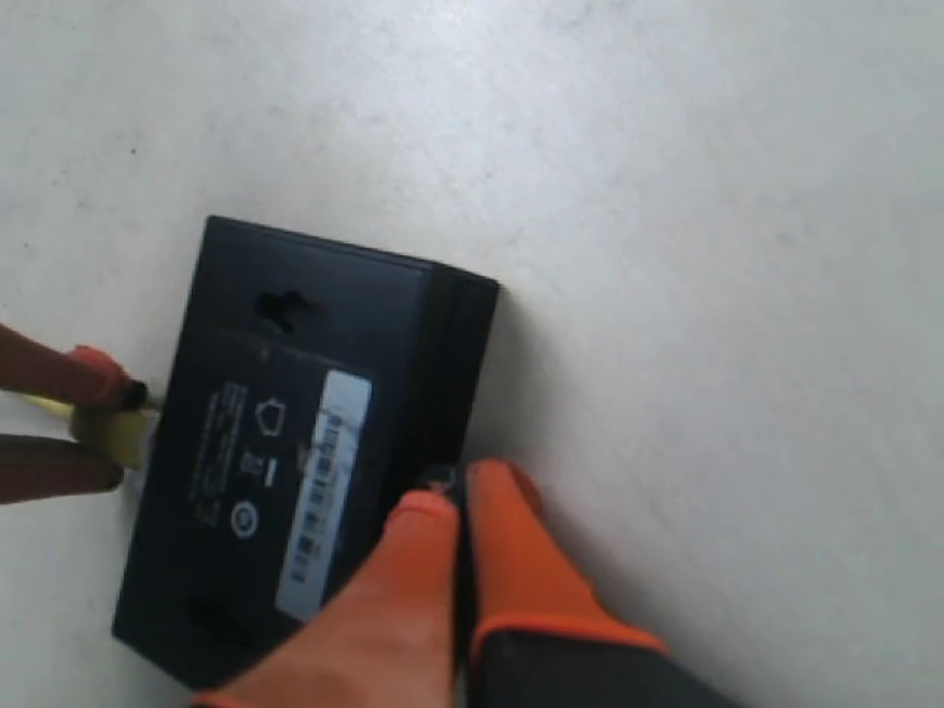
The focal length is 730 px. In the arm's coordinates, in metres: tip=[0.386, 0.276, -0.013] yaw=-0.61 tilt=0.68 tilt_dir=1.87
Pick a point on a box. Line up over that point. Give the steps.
Box: pixel (280, 441)
Going straight down, the gripper lands at: (486, 509)
Offset right in the picture ≈ -0.023 m
Offset up in the picture ≈ 0.012 m
Picture right, in the arm's axes = (cos(yaw), sin(yaw)) = (cos(-0.61), sin(-0.61)) = (0.820, -0.573)
Picture up, in the arm's axes = (-sin(yaw), cos(yaw)) = (0.573, 0.820)
Move = offset right × picture right + offset up × picture up = -0.023 × (0.820, -0.573) + 0.012 × (0.573, 0.820) = (-0.012, 0.023) m
New position = tip + move = (0.386, 0.276) + (-0.012, 0.023) = (0.374, 0.299) m
Length of the move = √((-0.012)² + 0.023²) = 0.026 m
Lined up already (within 0.02 m)? 0.026 ≥ 0.02, so no
